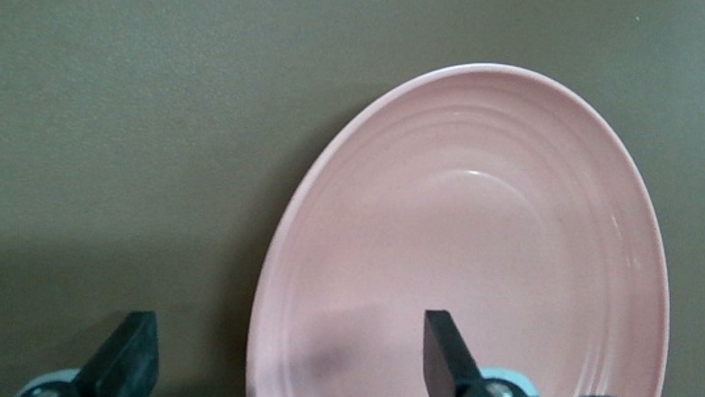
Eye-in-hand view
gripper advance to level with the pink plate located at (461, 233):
4.6 centimeters
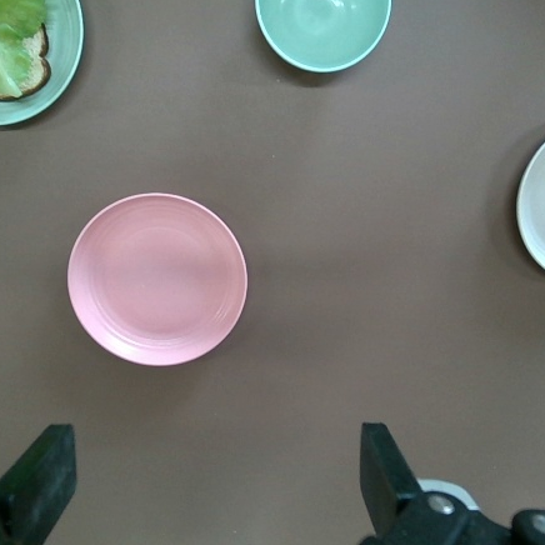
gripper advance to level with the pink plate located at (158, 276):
39.9 centimeters
